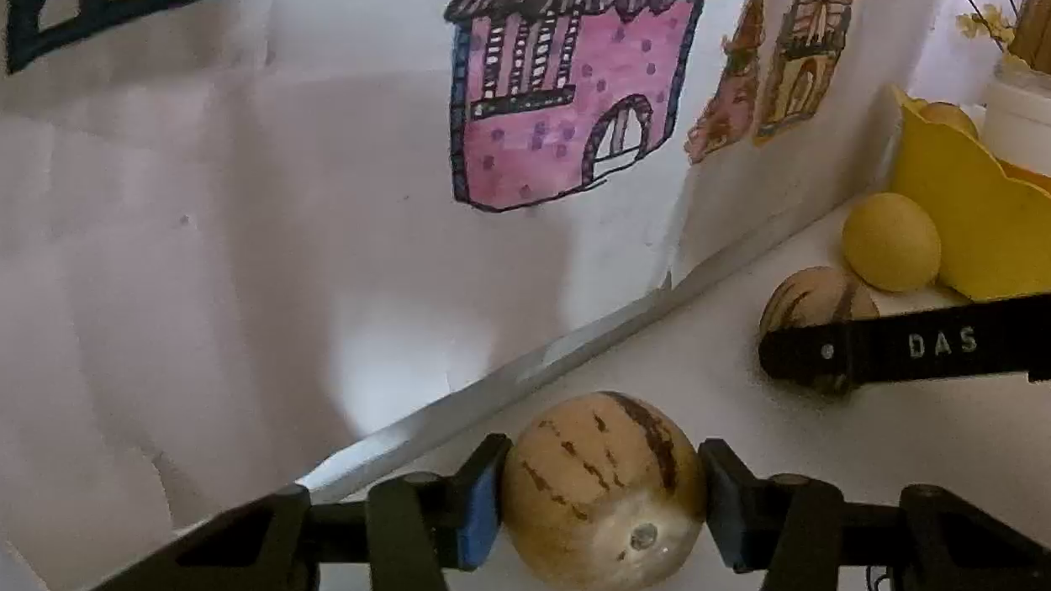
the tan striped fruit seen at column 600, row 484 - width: 0.04 m
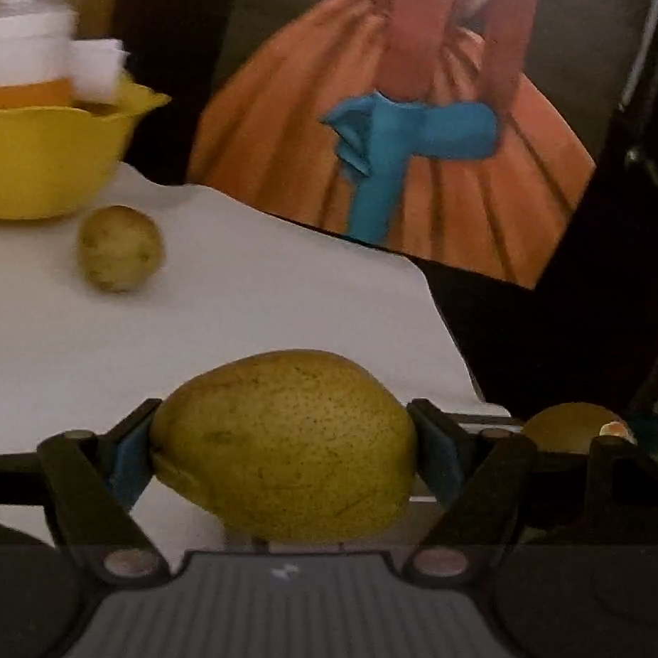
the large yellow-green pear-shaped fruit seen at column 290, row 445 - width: 0.06 m
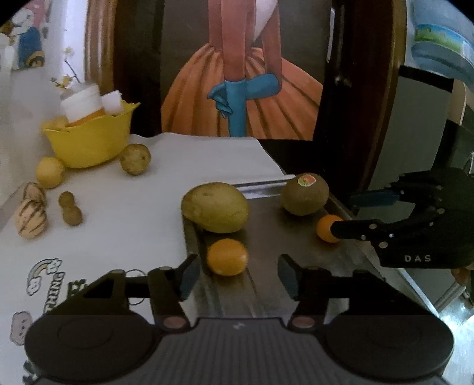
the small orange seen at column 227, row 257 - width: 0.04 m
